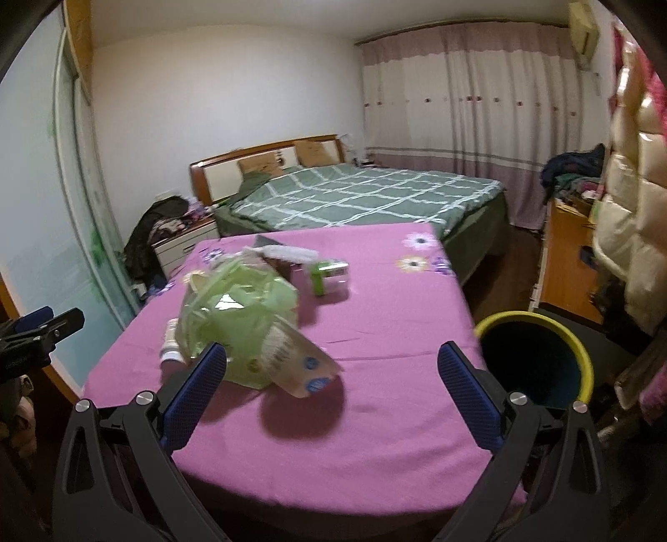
closer to camera (the spot at <376, 368> vs the spot at <492, 155>):
the spot at <376, 368>
the spot at <144, 321> z-depth:
0.41 m
point-to-point distance the spot at <342, 402>–the spot at <424, 81>:
3.52 m
